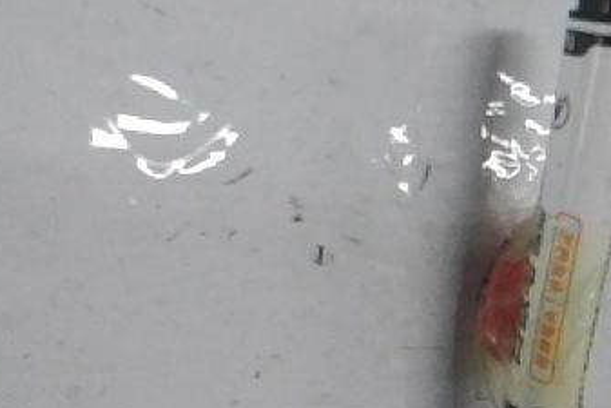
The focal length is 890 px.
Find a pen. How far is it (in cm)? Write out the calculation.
Location: (539, 309)
Edges: (482, 290), (598, 313)
Span in pixels = √((598 − 482)² + (313 − 290)²) = 118 px
Actual span ≈ 2.4 cm
Distance = focal length × actual span / span in pixels = 890 × 2.4 / 118 = 18.1 cm
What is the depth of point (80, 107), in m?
0.135
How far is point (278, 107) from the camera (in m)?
0.151
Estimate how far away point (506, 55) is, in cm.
17.2
